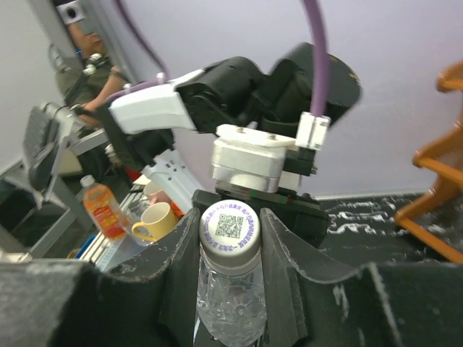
Q: What is the camera-relative position of the yellow mug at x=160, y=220, in cm, with the axes x right, y down, z forward?
A: [-18.4, 10.8, 70.2]
Q: Determine the vector, in cm, from the camera's origin to the bottle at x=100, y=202, with components along x right, y down, z forward.
A: [-38.1, 7.5, 80.1]
